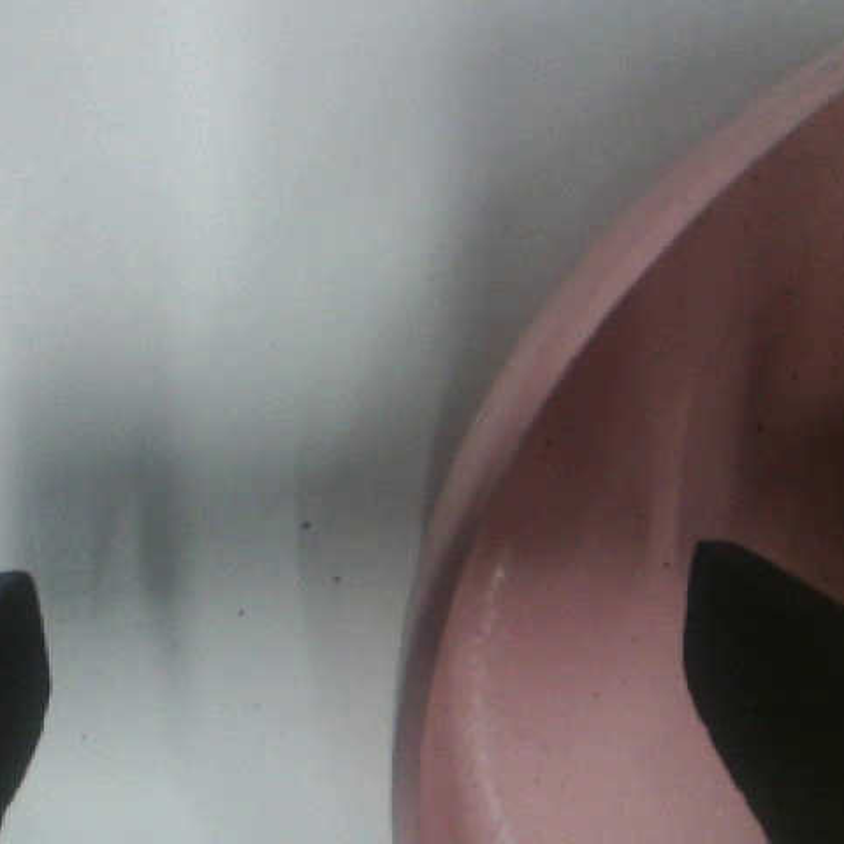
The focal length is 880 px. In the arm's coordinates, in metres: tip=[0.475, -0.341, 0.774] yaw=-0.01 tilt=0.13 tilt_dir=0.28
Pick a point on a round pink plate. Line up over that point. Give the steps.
Round pink plate: pixel (614, 530)
Going straight down, the gripper lands at: (336, 554)
Offset right in the image: about 0.040 m
Offset up in the image: about 0.007 m
Image right, in the arm's axes = (cos(yaw), sin(yaw)) = (cos(-0.01), sin(-0.01)) = (1.000, -0.010)
Image up, in the arm's axes = (-sin(yaw), cos(yaw)) = (0.010, 1.000)
Move = offset right * image right + offset up * image up = 0.040 * (1.000, -0.010) + 0.007 * (0.010, 1.000) = (0.040, 0.007) m
New position = tip + move = (0.475, -0.341) + (0.040, 0.007) = (0.515, -0.334) m
Length of the move = sqrt(0.040^2 + 0.007^2) = 0.041 m
Lined up before the move (within 0.02 m)? 0.041 >= 0.02, so no
